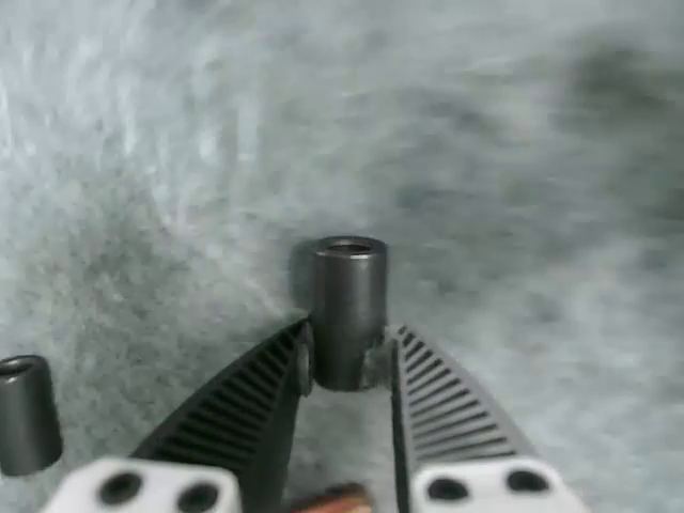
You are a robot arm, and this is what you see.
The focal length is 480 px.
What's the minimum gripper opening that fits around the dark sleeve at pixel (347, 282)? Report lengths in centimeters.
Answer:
Approximately 1.9 centimeters.
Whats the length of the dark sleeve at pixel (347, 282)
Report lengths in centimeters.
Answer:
I'd say 3.8 centimeters.
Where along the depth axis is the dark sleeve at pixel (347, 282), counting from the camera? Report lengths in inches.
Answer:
4.3 inches from the camera.
